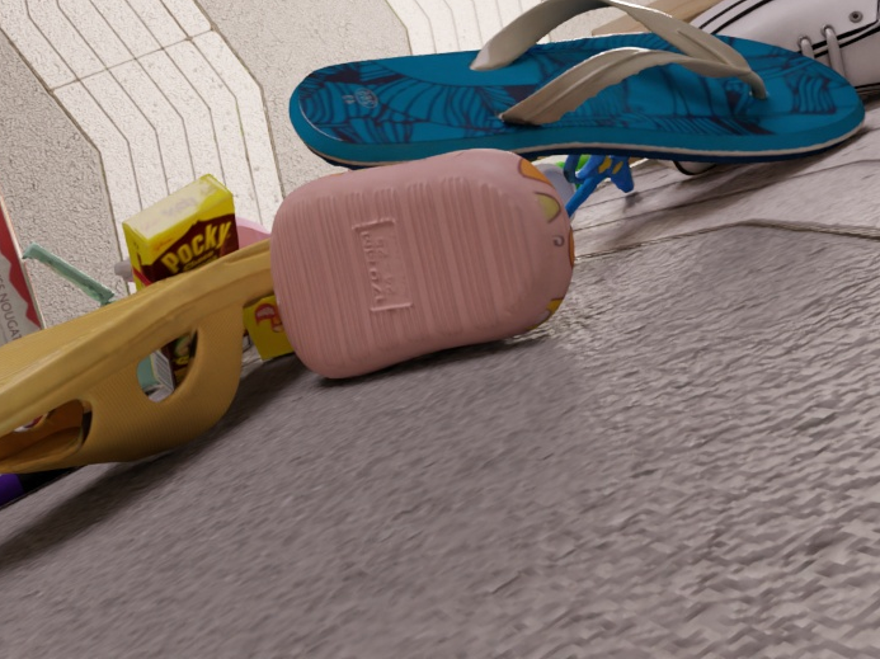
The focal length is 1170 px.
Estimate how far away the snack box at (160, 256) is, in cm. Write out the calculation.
Opposite edges: (144, 209), (178, 386)
True span across the view ≈ 10.9 cm
Span in the image = √((178 - 144)² + (386 - 209)²) = 180 px
Depth = focal length · true span / span in the image = 1170 · 10.9 / 180 = 70.8 cm
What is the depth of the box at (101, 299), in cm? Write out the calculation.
Opposite edges: (31, 243), (159, 385)
True span across the view ≈ 14.6 cm
Span in the image = √((159 - 31)² + (385 - 243)²) = 191 px
Depth = focal length · true span / span in the image = 1170 · 14.6 / 191 = 89.4 cm
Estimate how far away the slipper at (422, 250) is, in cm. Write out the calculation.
Opposite edges: (274, 294), (569, 219)
True span across the view ≈ 13.8 cm
Span in the image = √((569 - 274)² + (294 - 219)²) = 304 px
Depth = focal length · true span / span in the image = 1170 · 13.8 / 304 = 53.1 cm
